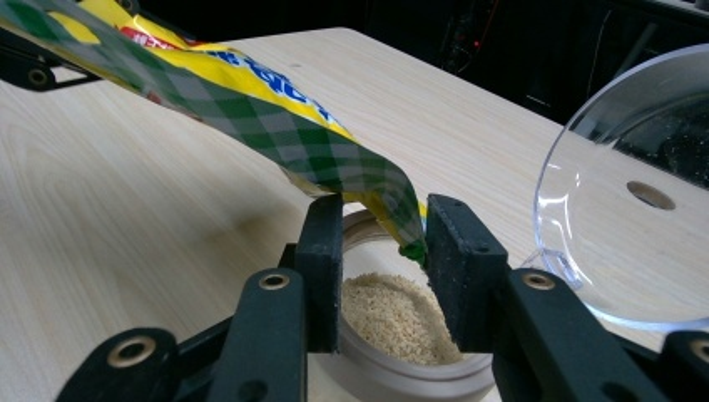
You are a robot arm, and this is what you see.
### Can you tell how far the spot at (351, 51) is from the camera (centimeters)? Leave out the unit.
58

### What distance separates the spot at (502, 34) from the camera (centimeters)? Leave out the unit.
171

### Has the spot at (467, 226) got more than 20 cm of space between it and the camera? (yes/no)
No.

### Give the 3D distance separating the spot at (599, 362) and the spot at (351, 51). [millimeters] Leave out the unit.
589

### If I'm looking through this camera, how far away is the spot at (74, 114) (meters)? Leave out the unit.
0.33

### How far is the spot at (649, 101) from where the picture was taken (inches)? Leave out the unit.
5

